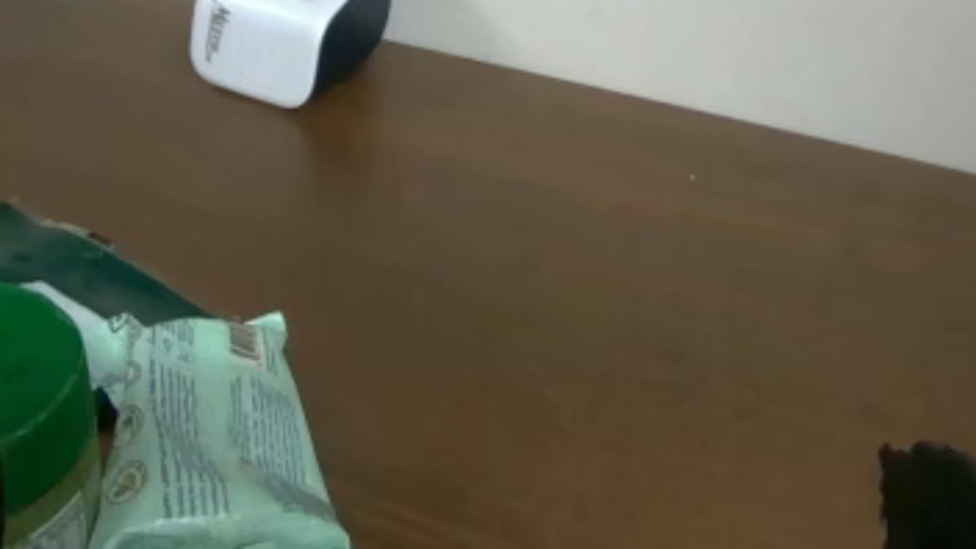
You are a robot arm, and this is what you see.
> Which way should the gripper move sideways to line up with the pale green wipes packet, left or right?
left
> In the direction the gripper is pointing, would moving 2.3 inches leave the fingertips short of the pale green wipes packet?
yes
